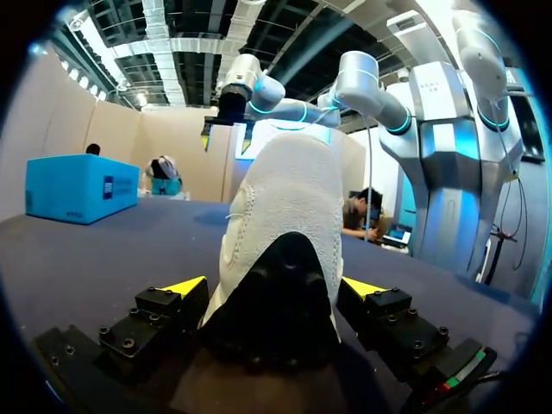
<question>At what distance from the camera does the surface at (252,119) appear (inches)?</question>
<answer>17.1</answer>
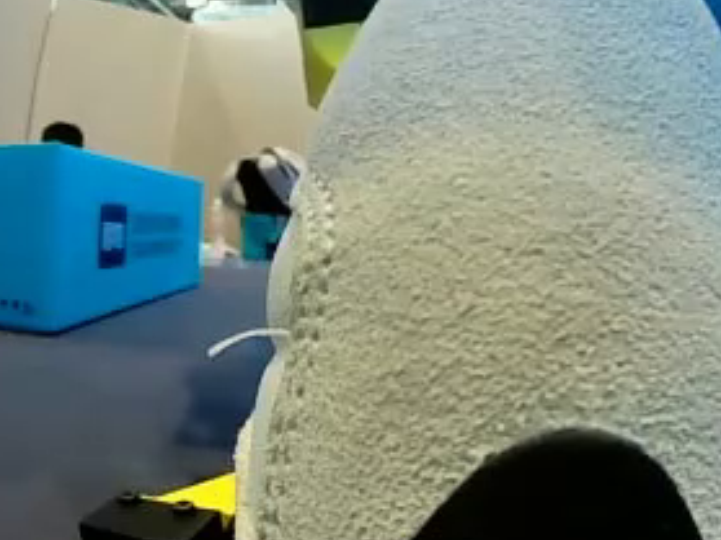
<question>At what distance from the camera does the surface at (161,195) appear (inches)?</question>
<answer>22.8</answer>
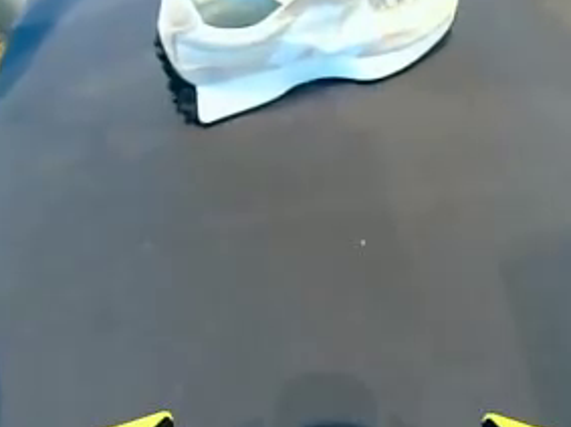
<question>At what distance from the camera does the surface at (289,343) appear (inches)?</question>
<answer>11.1</answer>
